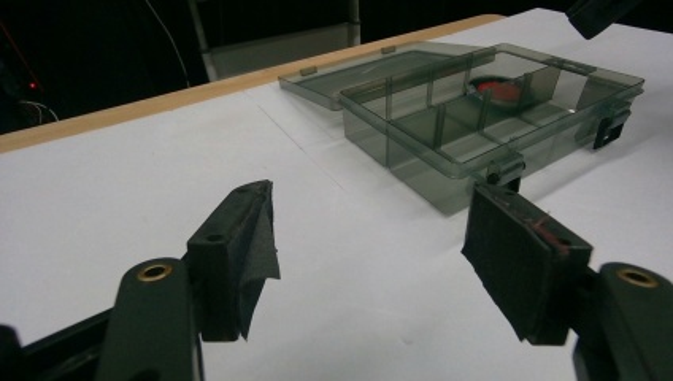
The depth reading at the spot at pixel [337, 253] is 20.0 cm.
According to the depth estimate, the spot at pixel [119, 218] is 23.4 cm from the camera.
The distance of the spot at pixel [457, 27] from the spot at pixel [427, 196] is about 48.8 cm.
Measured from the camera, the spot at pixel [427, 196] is 22.9 cm away.
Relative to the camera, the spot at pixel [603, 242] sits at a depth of 19.6 cm.
